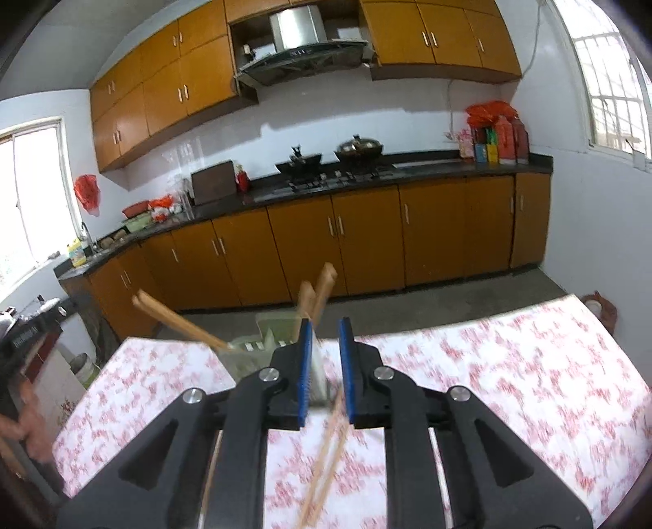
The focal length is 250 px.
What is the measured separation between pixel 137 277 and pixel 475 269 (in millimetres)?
2438

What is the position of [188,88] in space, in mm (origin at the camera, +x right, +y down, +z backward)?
(-948, -1236, -1223)

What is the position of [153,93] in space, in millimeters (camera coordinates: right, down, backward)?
(-1312, -1317, -1218)

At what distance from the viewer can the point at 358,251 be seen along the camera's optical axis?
1.484 m

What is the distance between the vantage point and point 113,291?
1264 mm

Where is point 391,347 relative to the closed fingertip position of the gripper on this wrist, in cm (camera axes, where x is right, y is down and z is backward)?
(11.9, 11.1, -29.5)

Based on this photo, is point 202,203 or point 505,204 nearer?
point 505,204

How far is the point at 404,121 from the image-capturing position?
158.6 centimetres

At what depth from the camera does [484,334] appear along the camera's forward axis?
39.2cm

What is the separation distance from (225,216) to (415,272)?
48.64 inches

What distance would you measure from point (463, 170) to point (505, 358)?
124.9 cm

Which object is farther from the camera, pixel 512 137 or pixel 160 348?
pixel 512 137

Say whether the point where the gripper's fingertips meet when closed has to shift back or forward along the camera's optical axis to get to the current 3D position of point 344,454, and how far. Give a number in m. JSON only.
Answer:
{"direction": "forward", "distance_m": 0.130}

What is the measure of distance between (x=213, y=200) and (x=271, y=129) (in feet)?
2.487

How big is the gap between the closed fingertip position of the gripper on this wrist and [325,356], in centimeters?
33.3

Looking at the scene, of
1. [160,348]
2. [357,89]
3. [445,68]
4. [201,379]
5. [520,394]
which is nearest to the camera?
[520,394]

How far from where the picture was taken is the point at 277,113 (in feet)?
5.364

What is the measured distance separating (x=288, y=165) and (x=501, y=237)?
1450mm

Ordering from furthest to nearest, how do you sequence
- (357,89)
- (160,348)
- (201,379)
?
(357,89), (160,348), (201,379)

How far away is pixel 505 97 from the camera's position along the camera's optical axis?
4.218ft

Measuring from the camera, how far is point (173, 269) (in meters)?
1.645

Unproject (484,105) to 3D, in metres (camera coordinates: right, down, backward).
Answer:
(1.227, -1.235, -1.331)

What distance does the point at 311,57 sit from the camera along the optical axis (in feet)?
3.706

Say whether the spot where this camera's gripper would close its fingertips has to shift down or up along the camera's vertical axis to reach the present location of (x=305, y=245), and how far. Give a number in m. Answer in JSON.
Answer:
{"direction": "up", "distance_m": 0.159}

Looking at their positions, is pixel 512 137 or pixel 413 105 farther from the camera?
pixel 413 105

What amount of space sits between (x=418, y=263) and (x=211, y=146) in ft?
6.048

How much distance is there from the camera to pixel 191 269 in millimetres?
1627
